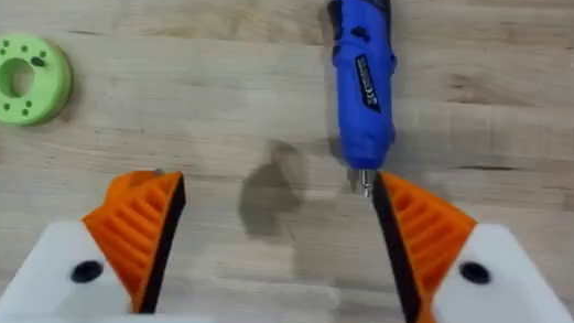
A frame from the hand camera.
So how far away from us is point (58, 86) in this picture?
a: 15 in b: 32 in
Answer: a
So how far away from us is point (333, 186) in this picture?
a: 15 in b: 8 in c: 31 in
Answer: a
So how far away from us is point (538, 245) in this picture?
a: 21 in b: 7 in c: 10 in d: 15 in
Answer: d
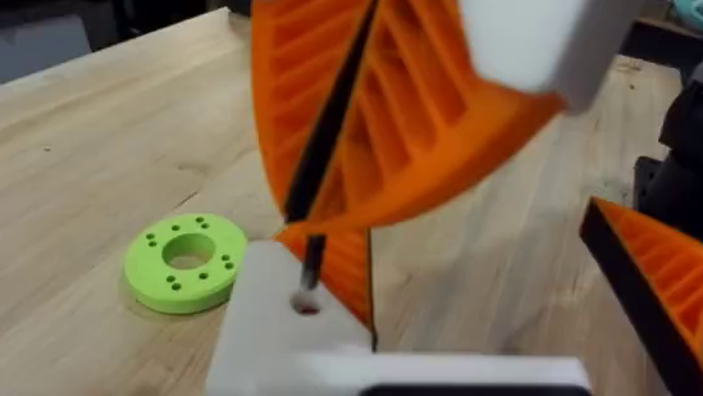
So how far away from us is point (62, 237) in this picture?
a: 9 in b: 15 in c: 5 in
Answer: b
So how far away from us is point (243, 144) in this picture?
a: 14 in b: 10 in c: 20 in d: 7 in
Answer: c
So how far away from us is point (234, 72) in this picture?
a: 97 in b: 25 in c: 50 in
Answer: b
